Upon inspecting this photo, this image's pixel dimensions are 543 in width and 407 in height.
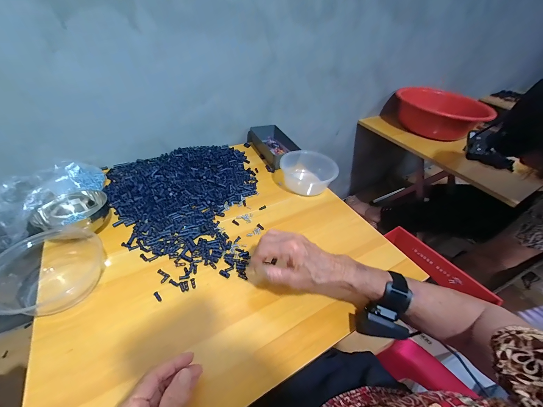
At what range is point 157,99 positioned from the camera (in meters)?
0.64

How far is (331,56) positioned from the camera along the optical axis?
2.373ft

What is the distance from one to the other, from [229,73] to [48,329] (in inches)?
25.52

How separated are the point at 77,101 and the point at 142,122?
141 mm

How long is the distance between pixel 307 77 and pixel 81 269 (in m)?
0.76

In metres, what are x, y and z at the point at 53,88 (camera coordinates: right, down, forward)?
(-0.485, -0.256, 0.522)

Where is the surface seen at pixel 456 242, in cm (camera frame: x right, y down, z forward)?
(82.5, 17.2, 105.0)

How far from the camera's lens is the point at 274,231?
14.52 inches

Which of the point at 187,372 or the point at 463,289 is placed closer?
the point at 187,372

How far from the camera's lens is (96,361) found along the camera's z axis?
296 millimetres

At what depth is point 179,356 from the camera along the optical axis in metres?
0.27

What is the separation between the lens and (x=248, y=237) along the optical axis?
472mm

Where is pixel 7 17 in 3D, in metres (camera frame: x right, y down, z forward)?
(-0.500, -0.352, 0.446)

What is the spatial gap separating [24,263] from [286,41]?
74.3 cm

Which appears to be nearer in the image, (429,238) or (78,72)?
(78,72)

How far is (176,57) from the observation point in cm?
60.7

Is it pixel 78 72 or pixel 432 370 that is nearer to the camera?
pixel 432 370

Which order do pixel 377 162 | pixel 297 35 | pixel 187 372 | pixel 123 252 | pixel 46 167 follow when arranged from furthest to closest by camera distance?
pixel 377 162 > pixel 297 35 > pixel 46 167 > pixel 123 252 > pixel 187 372

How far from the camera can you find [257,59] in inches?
25.77

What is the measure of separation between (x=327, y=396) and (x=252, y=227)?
302mm

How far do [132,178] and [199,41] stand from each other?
38.3cm

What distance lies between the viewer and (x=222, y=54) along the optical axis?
24.17 inches

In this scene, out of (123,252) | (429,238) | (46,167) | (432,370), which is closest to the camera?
(432,370)
